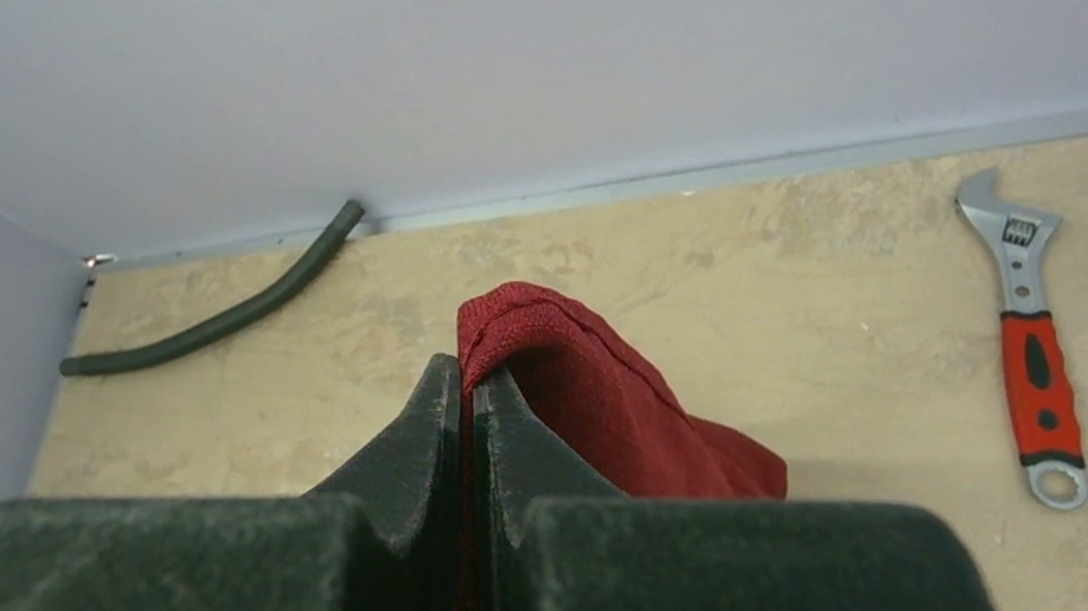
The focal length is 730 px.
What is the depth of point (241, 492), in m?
0.679
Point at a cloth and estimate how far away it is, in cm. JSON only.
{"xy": [597, 393], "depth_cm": 16.0}
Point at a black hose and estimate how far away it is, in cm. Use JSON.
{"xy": [112, 362], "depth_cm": 78.0}
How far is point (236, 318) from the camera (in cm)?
74.7
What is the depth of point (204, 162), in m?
0.717
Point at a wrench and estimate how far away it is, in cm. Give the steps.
Pixel: (1014, 228)
Opposite edges: (1007, 203), (1080, 505)
Apparent size = sqrt((1080 - 1007)**2 + (505 - 203)**2) = 311 px
Real size ~ 21.7 cm
Depth = focal length * real size / apparent size = 730 * 21.7 / 311 = 50.9 cm
